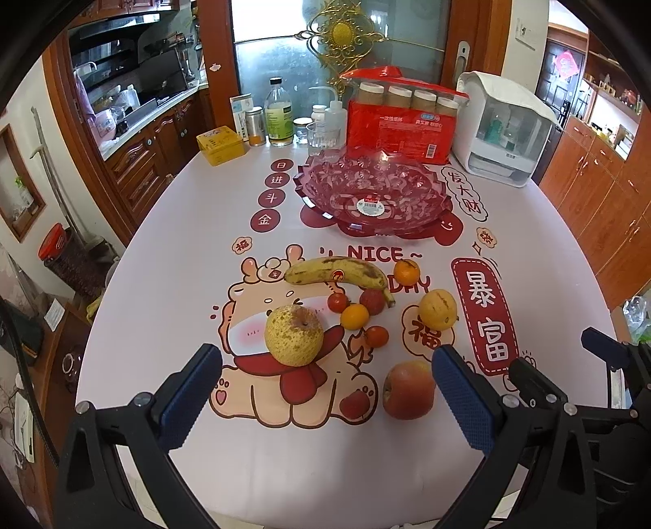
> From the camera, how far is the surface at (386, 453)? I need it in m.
0.222 m
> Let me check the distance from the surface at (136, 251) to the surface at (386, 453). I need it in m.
0.534 m
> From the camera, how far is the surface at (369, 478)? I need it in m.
0.205 m
